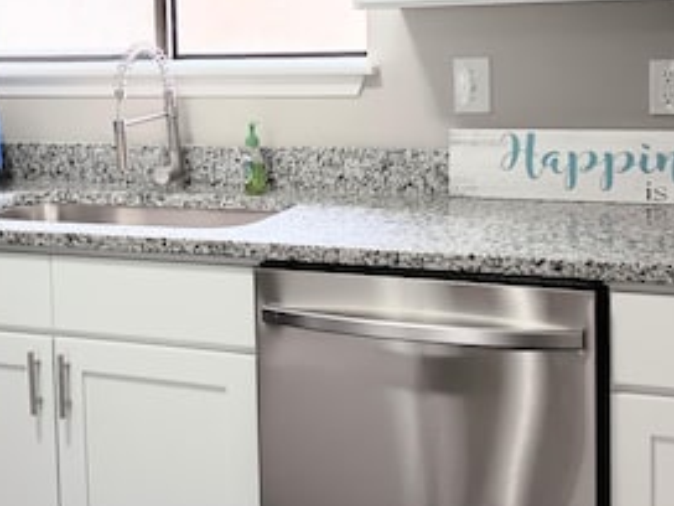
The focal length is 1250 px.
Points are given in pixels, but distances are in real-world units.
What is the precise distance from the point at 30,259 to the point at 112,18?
90cm

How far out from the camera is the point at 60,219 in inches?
116

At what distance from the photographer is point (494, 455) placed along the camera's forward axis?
84.4 inches

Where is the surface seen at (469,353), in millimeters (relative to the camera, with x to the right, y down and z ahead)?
(218, 164, 2123)

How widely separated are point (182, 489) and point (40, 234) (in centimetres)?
56

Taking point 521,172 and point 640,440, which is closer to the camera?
point 640,440

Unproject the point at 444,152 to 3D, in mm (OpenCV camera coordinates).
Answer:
(233, -220, 2750)

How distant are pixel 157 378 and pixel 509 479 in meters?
0.68

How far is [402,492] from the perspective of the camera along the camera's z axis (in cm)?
222

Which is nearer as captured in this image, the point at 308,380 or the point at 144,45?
the point at 308,380

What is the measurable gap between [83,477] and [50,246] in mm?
461

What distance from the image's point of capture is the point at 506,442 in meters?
2.13

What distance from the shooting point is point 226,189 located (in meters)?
2.90

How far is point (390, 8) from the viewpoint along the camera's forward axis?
267cm

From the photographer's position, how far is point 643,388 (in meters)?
2.07

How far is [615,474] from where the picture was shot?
2110mm

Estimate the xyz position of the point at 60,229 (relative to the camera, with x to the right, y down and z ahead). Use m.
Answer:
(-0.54, -0.05, 2.43)

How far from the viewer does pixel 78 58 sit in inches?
124

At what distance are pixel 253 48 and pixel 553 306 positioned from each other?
122cm

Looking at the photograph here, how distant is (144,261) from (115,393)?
271 millimetres

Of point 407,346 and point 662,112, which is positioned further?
point 662,112
